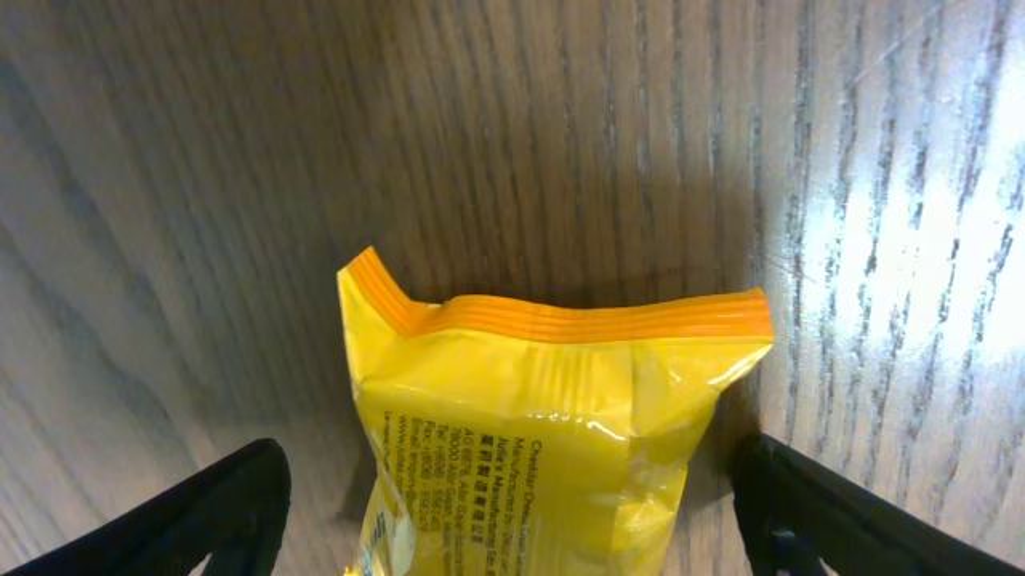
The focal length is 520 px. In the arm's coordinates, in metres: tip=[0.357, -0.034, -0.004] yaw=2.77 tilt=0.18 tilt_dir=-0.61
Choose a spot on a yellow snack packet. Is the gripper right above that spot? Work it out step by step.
Yellow snack packet: pixel (535, 405)
Going straight down, the gripper lands at: (506, 476)
Error right in the picture: about 0.007 m
Error up in the picture: about 0.027 m
Picture right, in the arm's axes = (cos(yaw), sin(yaw)) = (cos(2.77), sin(2.77)) = (-0.932, 0.363)
Picture up, in the arm's axes = (-sin(yaw), cos(yaw)) = (-0.363, -0.932)
Move = error right * picture right + error up * picture up = 0.007 * (-0.932, 0.363) + 0.027 * (-0.363, -0.932) = (-0.016, -0.023) m
Target = tip + move = (0.357, -0.034) + (-0.016, -0.023) = (0.341, -0.057) m
Length of the move = sqrt((-0.016)^2 + (-0.023)^2) = 0.028 m
Lined up (within 0.02 m)? 0.028 >= 0.02, so no
